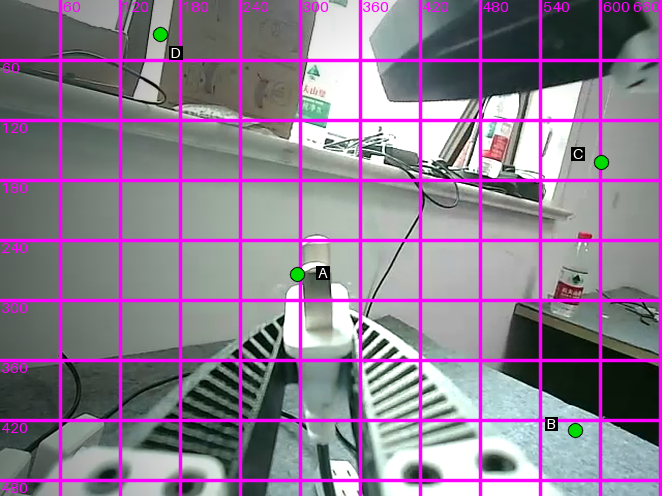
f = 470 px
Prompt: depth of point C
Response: 117.8 cm.

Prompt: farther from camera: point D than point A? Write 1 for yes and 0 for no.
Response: 0

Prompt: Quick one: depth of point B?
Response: 53.6 cm.

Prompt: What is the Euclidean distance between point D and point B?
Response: 61.2 cm.

